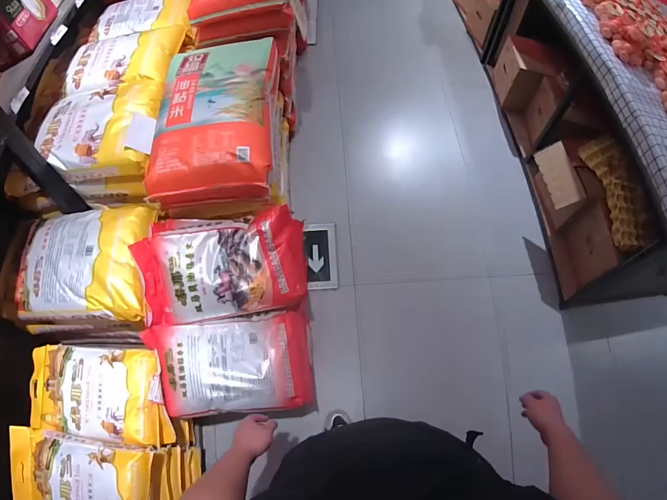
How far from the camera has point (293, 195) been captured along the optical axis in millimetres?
1893

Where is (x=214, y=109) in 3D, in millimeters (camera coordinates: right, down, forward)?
(-350, -419, 1099)

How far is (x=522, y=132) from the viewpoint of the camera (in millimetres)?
2001

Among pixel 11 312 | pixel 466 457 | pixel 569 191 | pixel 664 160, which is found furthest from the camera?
pixel 569 191

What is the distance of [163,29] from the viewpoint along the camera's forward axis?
4.554ft

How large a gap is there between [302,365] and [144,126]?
3.041 ft

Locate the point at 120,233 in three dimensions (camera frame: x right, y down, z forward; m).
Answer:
(-0.714, -0.067, 1.206)

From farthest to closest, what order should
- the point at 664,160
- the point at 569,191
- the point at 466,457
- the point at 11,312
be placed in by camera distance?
the point at 569,191, the point at 11,312, the point at 664,160, the point at 466,457

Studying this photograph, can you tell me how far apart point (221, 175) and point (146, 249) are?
0.339m

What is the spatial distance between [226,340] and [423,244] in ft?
3.481

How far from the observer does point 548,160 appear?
61.83 inches

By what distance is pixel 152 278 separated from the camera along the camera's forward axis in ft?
3.729

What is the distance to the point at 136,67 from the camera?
1288 mm

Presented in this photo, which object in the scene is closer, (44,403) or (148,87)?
(44,403)

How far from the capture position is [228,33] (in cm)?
138.4

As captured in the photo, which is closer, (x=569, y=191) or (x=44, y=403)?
(x=44, y=403)

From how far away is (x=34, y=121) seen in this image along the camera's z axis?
119.2cm

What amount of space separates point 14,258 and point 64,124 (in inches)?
20.82

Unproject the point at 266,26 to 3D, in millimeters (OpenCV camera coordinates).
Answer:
(-272, -895, 1398)

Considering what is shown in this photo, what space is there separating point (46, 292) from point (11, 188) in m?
0.421

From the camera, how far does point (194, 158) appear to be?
1061 mm

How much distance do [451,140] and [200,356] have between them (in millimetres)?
1699

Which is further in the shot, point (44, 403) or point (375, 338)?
point (375, 338)
